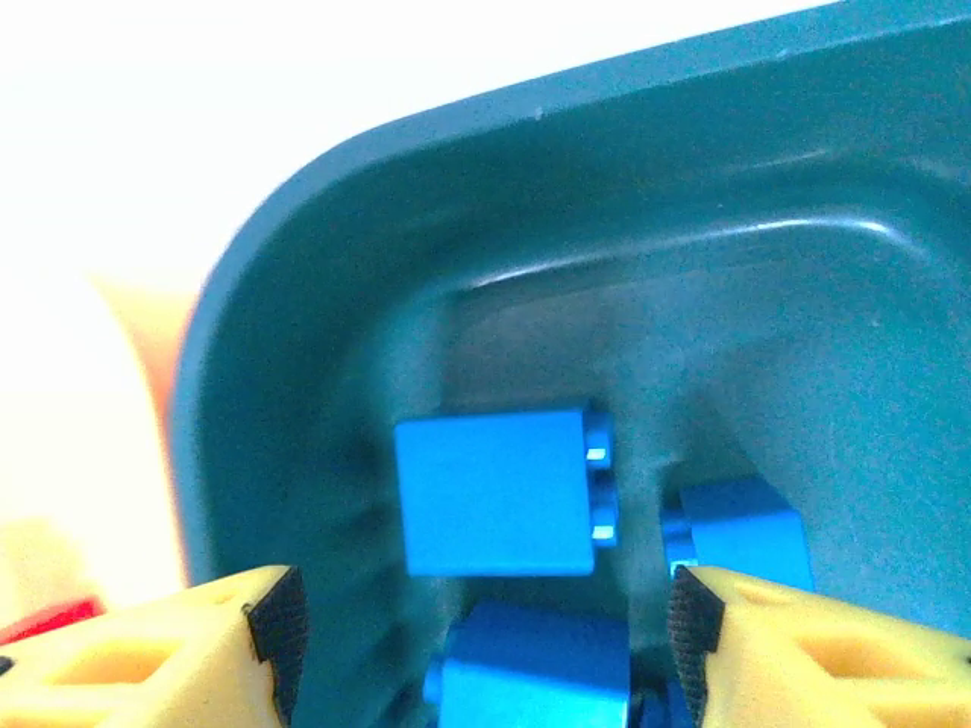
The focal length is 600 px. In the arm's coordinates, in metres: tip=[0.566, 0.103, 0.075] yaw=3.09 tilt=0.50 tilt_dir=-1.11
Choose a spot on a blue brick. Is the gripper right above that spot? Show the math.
Blue brick: at (534, 668)
Spot straight below the gripper: (521, 546)
Error right in the image ≈ 0.002 m
Error up in the image ≈ -0.027 m
Image right, in the arm's axes = (cos(yaw), sin(yaw)) = (cos(3.09), sin(3.09)) = (-0.999, 0.052)
Image up, in the arm's axes = (-sin(yaw), cos(yaw)) = (-0.052, -0.999)
Move = error right × image right + error up × image up = 0.002 × (-0.999, 0.052) + (-0.027) × (-0.052, -0.999) = (-0.001, 0.027) m
Goal = tip + move = (0.566, 0.103) + (-0.001, 0.027) = (0.565, 0.130) m
Distance to move = √((-0.001)² + 0.027²) = 0.027 m
Lined up (within 0.02 m)? 0.027 ≥ 0.02, so no
